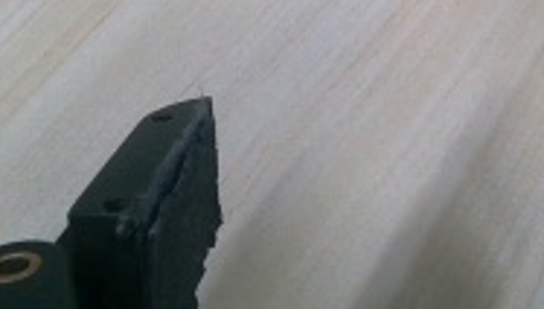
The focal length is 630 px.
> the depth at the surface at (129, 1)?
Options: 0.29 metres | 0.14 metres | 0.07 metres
0.14 metres
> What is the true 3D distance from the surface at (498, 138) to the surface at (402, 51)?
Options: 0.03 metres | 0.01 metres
0.03 metres
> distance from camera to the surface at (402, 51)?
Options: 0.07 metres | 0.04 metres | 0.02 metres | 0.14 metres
0.14 metres
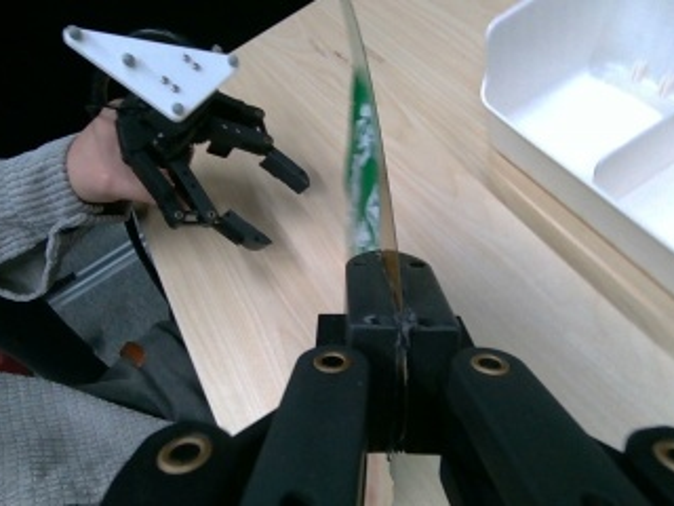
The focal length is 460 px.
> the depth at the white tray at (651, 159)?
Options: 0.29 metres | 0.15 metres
0.29 metres
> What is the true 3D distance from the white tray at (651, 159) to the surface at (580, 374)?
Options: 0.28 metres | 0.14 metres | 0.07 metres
0.14 metres
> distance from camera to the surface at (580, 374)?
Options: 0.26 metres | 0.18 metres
0.26 metres
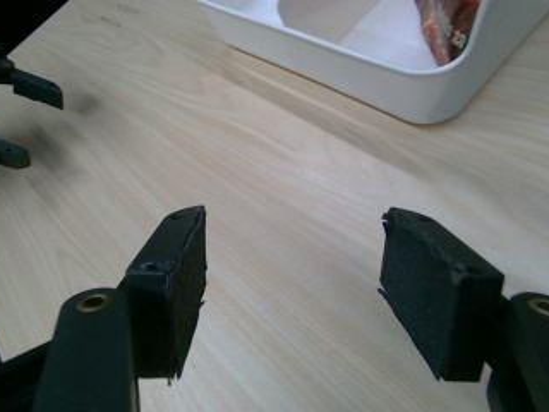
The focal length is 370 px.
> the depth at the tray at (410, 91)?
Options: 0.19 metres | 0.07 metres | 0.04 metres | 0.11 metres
0.19 metres
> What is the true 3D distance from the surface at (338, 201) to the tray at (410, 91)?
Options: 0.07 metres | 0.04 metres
0.07 metres
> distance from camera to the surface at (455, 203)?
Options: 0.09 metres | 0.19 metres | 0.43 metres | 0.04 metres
0.19 metres
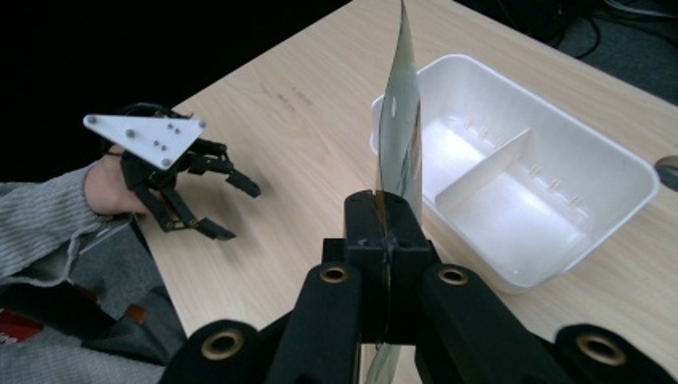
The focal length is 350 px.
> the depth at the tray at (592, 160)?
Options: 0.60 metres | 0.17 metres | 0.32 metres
0.32 metres
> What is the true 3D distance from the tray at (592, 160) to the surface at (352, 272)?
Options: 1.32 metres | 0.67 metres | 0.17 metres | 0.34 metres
0.34 metres
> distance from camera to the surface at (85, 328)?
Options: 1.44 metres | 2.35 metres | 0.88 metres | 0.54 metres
0.54 metres
